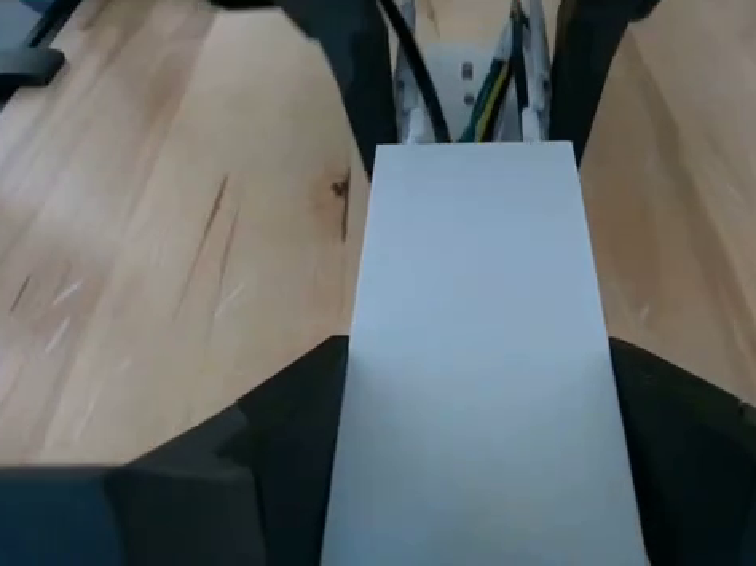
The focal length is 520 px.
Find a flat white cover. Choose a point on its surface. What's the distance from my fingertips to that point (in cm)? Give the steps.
Where the fingertips would meet: at (476, 367), depth ~ 10.9 cm
Flat white cover: at (476, 359), depth ~ 9.5 cm
Forward = object depth - fingertip depth = 9.5 - 10.9 = -1.4 cm
Right of the fingertips ~ -0.1 cm
Down from the fingertips ~ -0.4 cm
Distance = sqrt(forward**2 + right**2 + down**2) = sqrt((-1.4)**2 + (-0.1)**2 + (-0.4)**2) = 1.5 cm
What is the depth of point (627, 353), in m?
0.10
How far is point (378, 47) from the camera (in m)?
0.14
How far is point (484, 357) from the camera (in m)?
0.10
